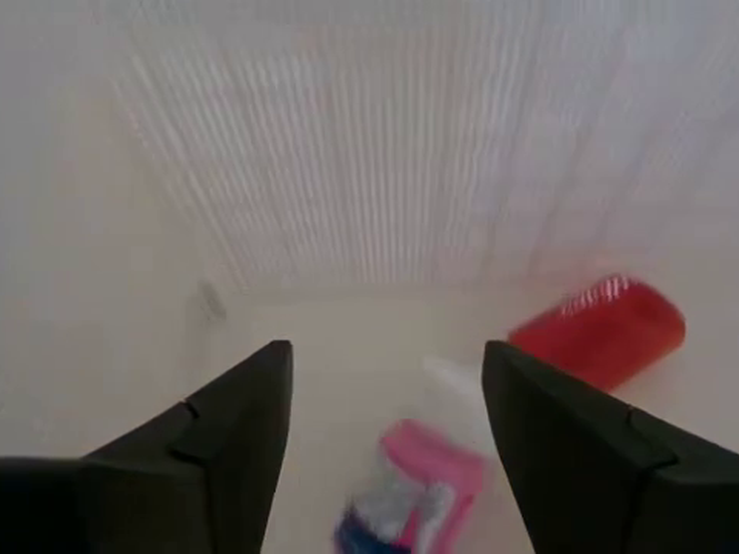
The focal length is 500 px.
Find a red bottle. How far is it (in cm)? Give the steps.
Location: (610, 330)
Edges: (576, 295), (627, 380)
Apparent span = √((627 − 576)² + (380 − 295)²) = 99 px
Real span ≈ 4.5 cm
Distance from the camera = focal length × real span ÷ apparent span = 500 × 4.5 ÷ 99 = 22.7 cm
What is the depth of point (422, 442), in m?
0.207
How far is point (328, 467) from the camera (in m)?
0.209
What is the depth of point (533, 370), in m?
0.090
